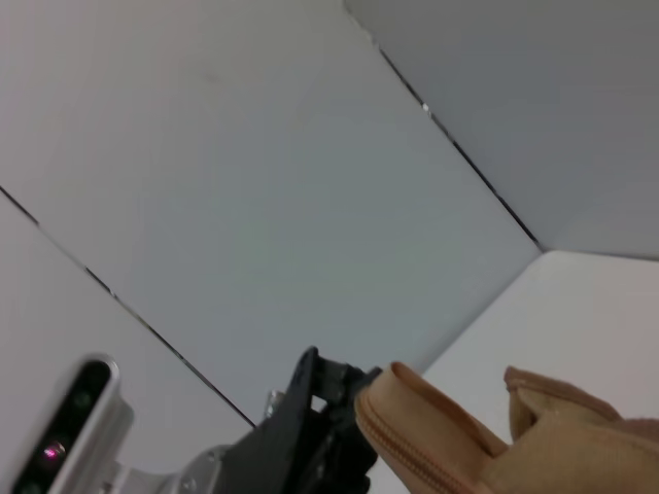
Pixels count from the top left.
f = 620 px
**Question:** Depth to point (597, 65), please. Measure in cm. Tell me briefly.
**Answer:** The z-distance from the camera to point (597, 65) is 45.9 centimeters.

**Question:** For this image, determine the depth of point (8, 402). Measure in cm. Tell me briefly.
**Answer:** Along the camera's viewing axis, point (8, 402) is 64.7 centimeters out.

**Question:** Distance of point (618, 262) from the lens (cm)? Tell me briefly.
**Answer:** Point (618, 262) has a depth from the camera of 63.1 centimeters.

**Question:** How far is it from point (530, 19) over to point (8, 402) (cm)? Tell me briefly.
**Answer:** The estimated distance from point (8, 402) to point (530, 19) is 61.2 centimeters.

